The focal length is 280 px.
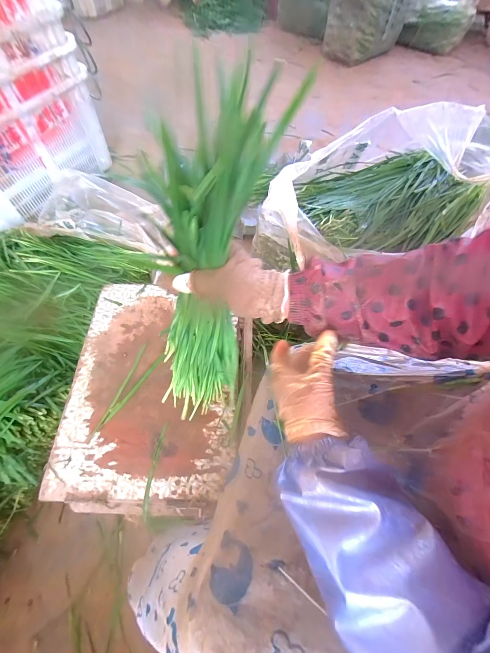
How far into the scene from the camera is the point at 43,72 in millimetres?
812

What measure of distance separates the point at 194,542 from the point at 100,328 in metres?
0.424

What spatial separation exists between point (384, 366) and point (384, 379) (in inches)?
0.86

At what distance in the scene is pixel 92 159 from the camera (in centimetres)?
107.4

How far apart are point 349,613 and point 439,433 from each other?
217 mm

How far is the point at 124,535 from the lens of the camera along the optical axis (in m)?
0.637

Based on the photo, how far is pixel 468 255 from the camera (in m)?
0.243

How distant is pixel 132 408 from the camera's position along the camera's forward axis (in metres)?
0.509

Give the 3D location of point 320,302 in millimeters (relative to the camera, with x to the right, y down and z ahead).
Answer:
(81, -25, 300)

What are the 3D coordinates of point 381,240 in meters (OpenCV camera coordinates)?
(0.303, -0.190, 0.619)

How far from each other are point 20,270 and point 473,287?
97.2 centimetres

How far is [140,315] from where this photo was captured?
599 mm

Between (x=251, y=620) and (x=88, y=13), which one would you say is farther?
(x=88, y=13)

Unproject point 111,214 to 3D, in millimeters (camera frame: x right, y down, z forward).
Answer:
(-458, -385, 955)

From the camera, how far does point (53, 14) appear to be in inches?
30.64

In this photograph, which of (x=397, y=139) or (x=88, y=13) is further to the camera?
(x=88, y=13)

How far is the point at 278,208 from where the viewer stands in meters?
0.564

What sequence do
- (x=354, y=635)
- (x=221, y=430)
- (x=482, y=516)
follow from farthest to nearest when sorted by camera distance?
(x=221, y=430) → (x=482, y=516) → (x=354, y=635)

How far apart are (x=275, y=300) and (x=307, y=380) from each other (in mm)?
94

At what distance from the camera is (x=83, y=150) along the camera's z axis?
1026 mm

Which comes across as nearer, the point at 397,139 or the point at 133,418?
the point at 133,418

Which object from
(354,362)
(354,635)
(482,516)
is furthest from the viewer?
(354,362)

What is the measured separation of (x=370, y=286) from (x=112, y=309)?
51.6 centimetres
